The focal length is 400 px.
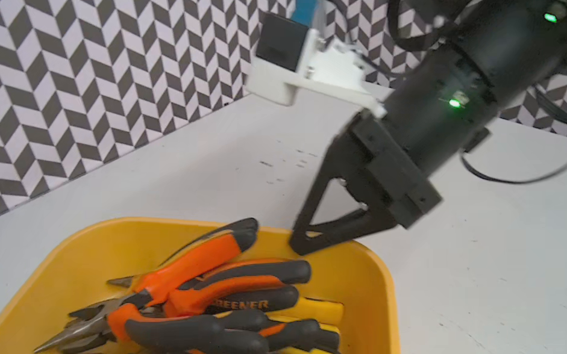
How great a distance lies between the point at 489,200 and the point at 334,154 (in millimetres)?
289

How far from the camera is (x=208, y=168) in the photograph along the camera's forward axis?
52.5 cm

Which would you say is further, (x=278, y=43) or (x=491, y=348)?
(x=491, y=348)

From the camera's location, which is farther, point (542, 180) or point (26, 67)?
point (542, 180)

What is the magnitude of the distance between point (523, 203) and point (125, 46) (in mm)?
506

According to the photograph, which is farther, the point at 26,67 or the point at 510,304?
the point at 26,67

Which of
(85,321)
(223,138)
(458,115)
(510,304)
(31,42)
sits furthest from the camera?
(223,138)

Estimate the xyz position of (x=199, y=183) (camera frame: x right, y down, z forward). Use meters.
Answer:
(-0.103, 0.012, 0.496)

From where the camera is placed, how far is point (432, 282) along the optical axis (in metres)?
0.369

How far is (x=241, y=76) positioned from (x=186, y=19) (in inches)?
5.62

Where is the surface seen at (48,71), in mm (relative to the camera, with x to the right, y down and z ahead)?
(-265, -107, 466)

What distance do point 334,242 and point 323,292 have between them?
0.192 ft

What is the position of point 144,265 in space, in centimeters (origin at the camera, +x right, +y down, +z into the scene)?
(-12.6, 7.7, 35.3)

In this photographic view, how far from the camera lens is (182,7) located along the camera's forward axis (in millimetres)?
585

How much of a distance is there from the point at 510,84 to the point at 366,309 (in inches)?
6.19

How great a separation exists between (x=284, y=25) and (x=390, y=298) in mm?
172

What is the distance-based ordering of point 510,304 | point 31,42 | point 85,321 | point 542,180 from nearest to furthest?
point 85,321
point 510,304
point 31,42
point 542,180

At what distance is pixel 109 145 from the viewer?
54.9 centimetres

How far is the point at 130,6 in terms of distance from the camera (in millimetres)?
524

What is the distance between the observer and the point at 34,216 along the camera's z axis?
437 millimetres

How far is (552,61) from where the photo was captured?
0.243m

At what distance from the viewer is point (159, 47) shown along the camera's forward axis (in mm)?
572

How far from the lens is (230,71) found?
692 millimetres
